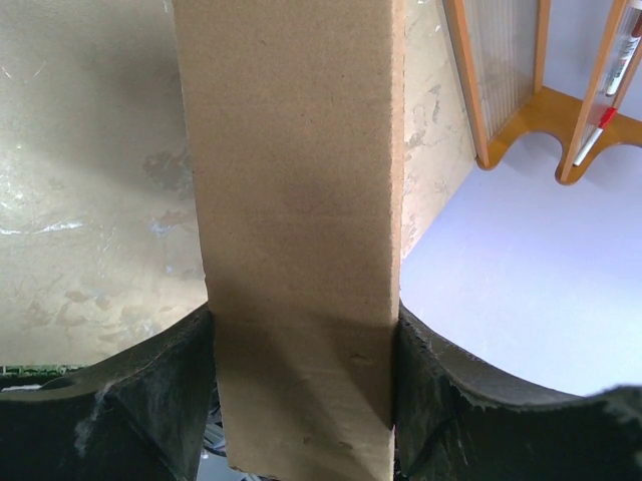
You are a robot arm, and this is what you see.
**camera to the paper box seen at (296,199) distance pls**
4.4 inches

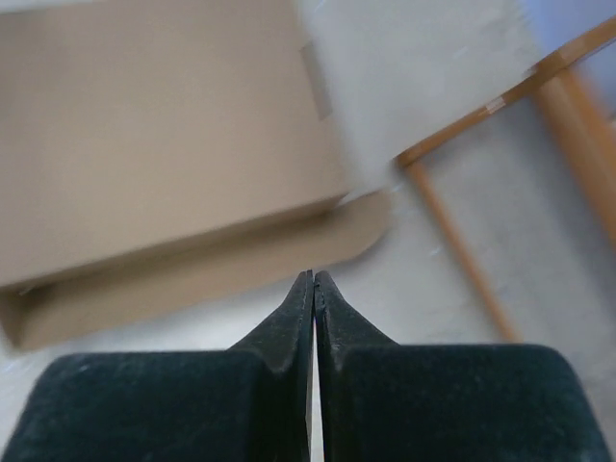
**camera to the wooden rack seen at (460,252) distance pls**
13.5 inches

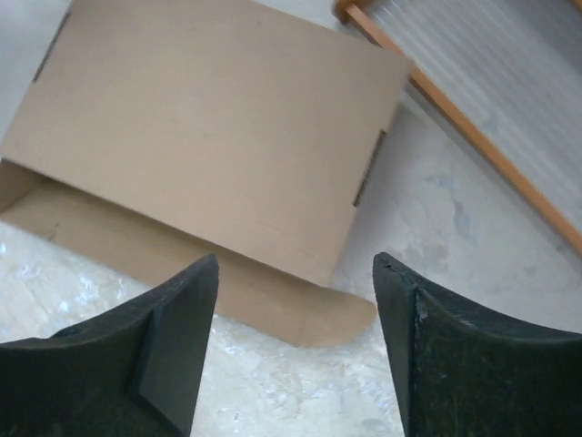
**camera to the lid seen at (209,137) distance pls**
10.2 inches

